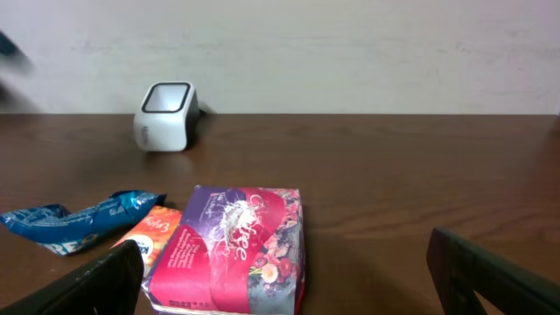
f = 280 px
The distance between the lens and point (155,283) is 0.212 m.
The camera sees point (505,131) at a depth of 0.517 m.
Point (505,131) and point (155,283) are 0.612 m apart.
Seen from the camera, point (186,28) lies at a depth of 0.519 m.
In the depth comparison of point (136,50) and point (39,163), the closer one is point (39,163).
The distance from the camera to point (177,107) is 0.469 m.
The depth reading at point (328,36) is 0.510 m.
